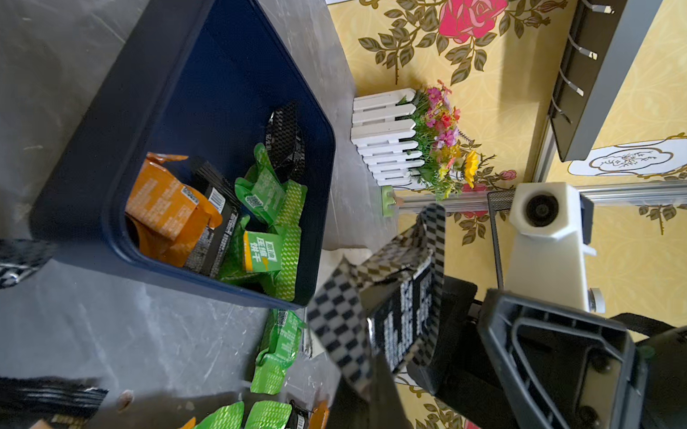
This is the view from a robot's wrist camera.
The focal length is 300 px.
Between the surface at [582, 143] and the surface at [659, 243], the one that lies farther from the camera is the surface at [659, 243].
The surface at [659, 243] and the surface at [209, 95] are 100 centimetres apart.
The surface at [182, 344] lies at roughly 22 centimetres from the camera.
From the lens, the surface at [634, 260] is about 69 centimetres away.
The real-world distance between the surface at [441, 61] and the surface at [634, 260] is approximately 66 centimetres.
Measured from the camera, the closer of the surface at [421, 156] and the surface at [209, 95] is the surface at [209, 95].
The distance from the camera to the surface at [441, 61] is 56 centimetres.
